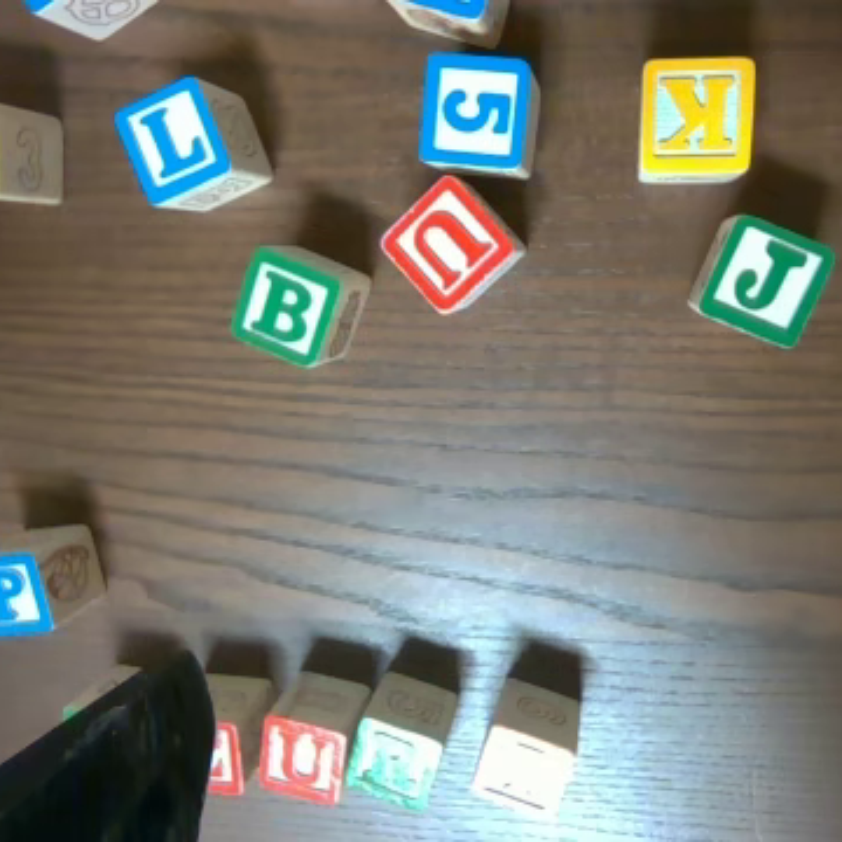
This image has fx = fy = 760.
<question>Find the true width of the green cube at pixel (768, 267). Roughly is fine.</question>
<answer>roughly 33 mm</answer>
